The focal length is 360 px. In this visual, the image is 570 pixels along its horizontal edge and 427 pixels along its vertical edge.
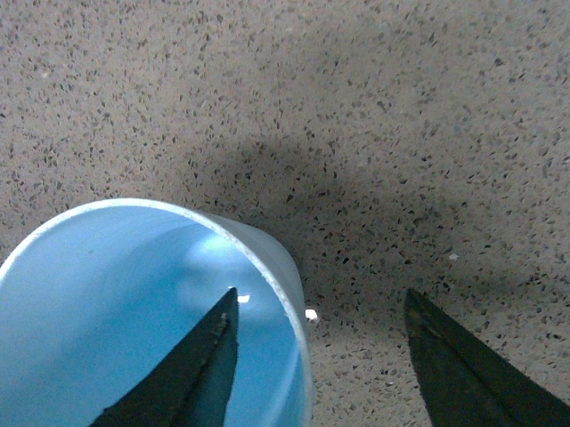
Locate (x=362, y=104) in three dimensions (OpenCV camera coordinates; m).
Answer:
(0.031, -0.046, 0.144)

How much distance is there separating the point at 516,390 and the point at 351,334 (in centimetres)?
8.7

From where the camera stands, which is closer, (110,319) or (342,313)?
(110,319)

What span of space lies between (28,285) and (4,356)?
1.7 centimetres

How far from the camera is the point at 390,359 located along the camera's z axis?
0.479 feet

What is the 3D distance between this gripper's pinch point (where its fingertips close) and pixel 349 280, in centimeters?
5.0

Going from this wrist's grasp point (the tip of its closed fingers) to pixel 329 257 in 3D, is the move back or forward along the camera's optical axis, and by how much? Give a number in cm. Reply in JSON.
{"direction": "forward", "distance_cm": 4.8}

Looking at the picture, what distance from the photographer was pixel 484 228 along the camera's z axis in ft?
0.457

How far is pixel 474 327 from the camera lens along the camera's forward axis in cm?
14.1

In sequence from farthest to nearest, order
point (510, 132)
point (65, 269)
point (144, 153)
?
point (144, 153) > point (510, 132) > point (65, 269)

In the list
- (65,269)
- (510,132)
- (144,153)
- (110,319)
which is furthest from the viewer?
(144,153)

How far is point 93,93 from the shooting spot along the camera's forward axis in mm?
162

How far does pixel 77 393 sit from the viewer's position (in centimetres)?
9.7

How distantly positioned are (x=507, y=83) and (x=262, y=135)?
9.9 centimetres

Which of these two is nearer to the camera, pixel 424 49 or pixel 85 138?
pixel 424 49

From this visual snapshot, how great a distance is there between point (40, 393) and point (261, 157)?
4.22 inches

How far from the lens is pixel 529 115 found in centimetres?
13.6

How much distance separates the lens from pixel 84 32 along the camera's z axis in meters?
0.161

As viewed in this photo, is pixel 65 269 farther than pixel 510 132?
No

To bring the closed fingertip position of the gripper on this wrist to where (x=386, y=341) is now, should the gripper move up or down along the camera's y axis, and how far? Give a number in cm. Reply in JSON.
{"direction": "down", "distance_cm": 2.8}

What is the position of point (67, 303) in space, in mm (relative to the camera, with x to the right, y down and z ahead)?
(-60, 24, 96)

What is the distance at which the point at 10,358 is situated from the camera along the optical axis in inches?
3.28

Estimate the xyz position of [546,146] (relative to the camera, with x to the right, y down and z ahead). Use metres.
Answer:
(0.100, -0.028, 0.135)

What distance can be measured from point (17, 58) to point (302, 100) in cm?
13.8

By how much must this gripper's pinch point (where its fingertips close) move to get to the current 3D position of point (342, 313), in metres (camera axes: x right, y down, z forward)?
(0.016, 0.018, 0.048)

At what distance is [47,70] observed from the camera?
16.5cm

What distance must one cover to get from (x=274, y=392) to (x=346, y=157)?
9.2 centimetres
